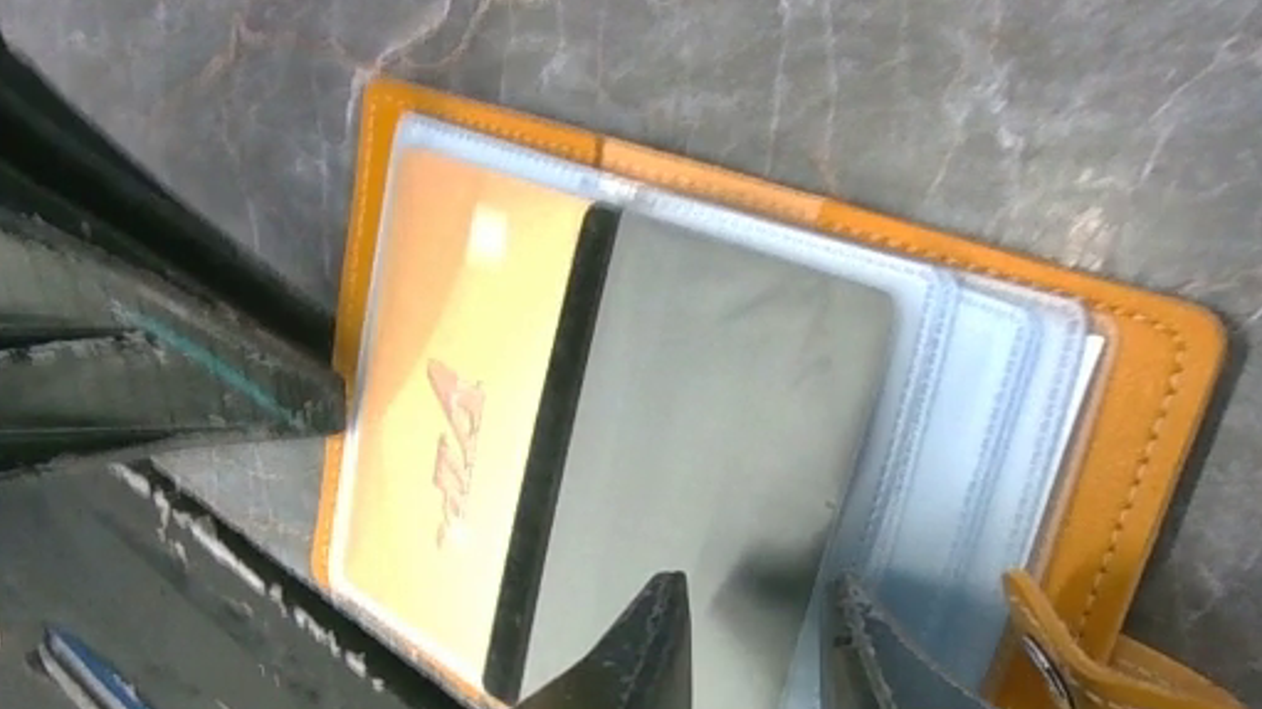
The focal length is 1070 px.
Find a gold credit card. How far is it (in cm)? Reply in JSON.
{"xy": [477, 228], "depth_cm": 18.2}
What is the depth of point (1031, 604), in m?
0.131
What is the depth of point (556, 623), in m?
0.180
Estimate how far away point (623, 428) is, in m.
0.168
